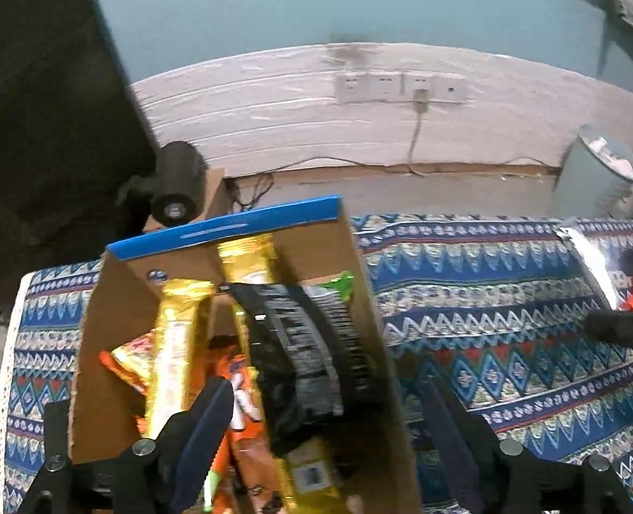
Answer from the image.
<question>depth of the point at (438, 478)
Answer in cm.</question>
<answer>21.7 centimeters</answer>
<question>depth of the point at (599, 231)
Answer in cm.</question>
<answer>35.4 centimeters</answer>
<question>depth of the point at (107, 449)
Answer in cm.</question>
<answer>19.3 centimeters</answer>
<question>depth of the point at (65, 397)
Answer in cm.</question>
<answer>29.7 centimeters</answer>
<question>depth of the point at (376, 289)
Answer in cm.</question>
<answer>33.4 centimeters</answer>
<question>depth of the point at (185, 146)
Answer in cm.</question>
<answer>83.8 centimeters</answer>
